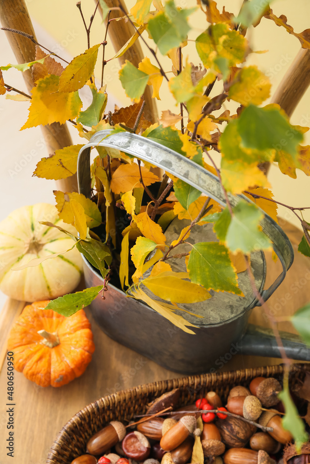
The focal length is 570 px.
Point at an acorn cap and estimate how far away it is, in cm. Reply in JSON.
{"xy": [268, 392], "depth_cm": 46.0}
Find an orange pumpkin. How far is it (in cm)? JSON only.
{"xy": [51, 345], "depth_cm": 50.8}
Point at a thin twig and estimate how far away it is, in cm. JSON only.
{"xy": [215, 412], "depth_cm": 46.0}
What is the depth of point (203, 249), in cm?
33.9
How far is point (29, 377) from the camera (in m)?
0.49
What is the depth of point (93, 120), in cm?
37.2
